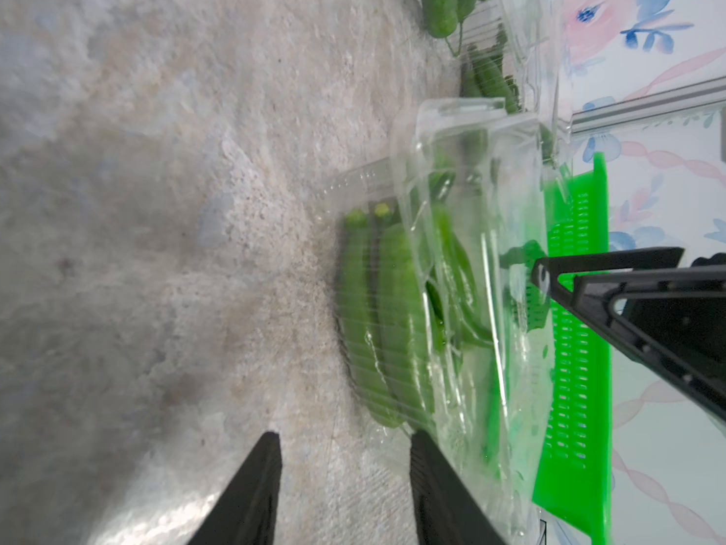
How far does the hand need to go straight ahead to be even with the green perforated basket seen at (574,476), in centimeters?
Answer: 10.1cm.
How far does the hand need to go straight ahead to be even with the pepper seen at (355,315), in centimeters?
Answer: 5.4cm.
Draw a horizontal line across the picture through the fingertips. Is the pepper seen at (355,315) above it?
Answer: Yes.
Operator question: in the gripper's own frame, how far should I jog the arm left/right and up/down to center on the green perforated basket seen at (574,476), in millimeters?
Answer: It's 187mm right and 184mm down.
